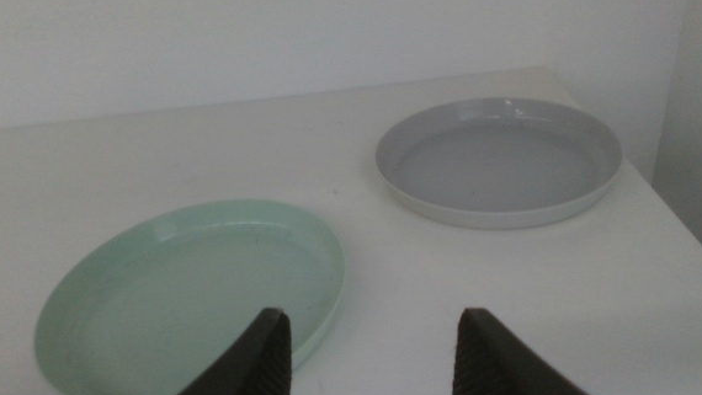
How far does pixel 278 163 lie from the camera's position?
1.636ft

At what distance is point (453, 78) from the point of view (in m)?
0.62

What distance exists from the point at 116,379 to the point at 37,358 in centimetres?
4.4

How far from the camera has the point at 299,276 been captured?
36.4 cm

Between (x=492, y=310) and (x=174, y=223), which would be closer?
(x=492, y=310)

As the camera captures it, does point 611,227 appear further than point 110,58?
No

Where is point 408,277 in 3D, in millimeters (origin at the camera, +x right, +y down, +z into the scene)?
(36, 51, 354)

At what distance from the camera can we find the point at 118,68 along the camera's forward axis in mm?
612

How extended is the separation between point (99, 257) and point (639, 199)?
38.1 cm

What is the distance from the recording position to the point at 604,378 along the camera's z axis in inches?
11.01

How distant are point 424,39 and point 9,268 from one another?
0.44m

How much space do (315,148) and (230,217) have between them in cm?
12.2

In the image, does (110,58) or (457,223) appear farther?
(110,58)

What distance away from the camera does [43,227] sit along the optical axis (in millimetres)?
434

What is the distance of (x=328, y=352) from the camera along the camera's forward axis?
0.31 m

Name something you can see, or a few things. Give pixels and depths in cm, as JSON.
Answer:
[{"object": "grey bowl", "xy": [499, 160], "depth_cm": 46.1}, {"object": "mint green bowl", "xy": [191, 297], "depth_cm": 35.7}]

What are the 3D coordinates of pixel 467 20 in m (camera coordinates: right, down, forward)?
(0.122, -0.187, 0.589)

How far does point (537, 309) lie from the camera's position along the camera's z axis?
12.67 inches
